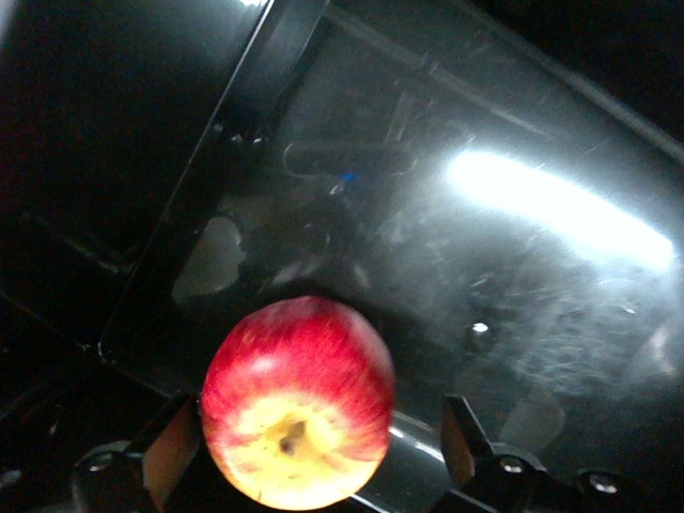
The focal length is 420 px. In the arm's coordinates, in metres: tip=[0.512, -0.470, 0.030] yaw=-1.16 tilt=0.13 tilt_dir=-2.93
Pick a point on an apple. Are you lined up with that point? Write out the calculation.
Apple: at (297, 392)
Going straight down, the gripper lands at: (319, 417)
Offset right in the picture: about -0.003 m
Offset up in the picture: about 0.029 m
Picture right, in the arm's axes = (cos(yaw), sin(yaw)) = (cos(-1.16), sin(-1.16)) = (0.399, -0.917)
Picture up, in the arm's axes = (-sin(yaw), cos(yaw)) = (0.917, 0.399)
Move = offset right * picture right + offset up * picture up = -0.003 * (0.399, -0.917) + 0.029 * (0.917, 0.399) = (0.025, 0.014) m
New position = tip + move = (0.512, -0.470) + (0.025, 0.014) = (0.537, -0.456) m
Length of the move = sqrt(0.025^2 + 0.014^2) = 0.029 m
Lined up (within 0.02 m)? 0.029 >= 0.02, so no
